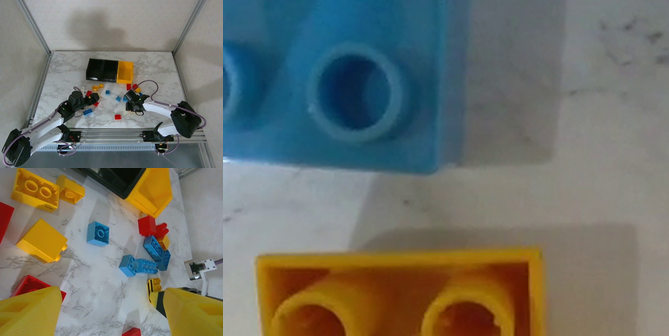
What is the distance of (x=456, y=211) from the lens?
3.56 inches

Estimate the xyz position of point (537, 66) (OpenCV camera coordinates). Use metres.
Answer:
(0.012, -0.012, 0.088)

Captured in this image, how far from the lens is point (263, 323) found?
7.7 centimetres

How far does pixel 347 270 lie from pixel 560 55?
0.038m

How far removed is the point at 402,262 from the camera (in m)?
0.077

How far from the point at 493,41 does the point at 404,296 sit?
3.4 cm

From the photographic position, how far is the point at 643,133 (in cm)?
8.6

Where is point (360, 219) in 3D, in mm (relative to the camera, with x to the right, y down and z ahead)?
(-11, 7, 92)

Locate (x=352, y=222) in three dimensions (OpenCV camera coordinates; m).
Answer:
(-0.013, 0.007, 0.093)

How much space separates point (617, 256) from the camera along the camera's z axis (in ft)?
0.287

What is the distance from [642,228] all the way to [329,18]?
0.046 m

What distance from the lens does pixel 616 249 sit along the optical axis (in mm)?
88

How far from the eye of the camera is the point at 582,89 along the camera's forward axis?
8.7 centimetres

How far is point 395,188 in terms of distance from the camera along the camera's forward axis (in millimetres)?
92

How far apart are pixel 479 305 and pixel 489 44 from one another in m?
0.033

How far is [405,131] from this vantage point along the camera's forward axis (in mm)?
70

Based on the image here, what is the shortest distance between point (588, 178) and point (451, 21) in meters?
0.028

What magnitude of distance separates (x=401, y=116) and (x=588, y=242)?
34 millimetres
